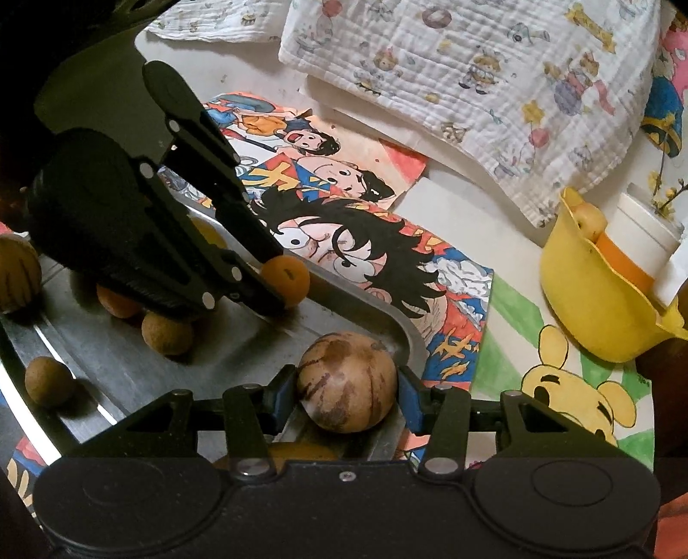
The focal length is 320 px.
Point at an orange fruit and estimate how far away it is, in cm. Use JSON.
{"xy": [285, 272], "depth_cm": 18.6}
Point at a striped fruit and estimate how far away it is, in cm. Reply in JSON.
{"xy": [347, 371], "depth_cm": 13.0}
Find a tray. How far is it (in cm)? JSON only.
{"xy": [240, 346], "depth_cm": 17.9}
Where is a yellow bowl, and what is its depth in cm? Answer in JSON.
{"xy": [600, 307], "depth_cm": 22.1}
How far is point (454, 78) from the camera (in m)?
0.308
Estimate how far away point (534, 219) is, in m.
0.361
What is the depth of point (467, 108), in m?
0.323
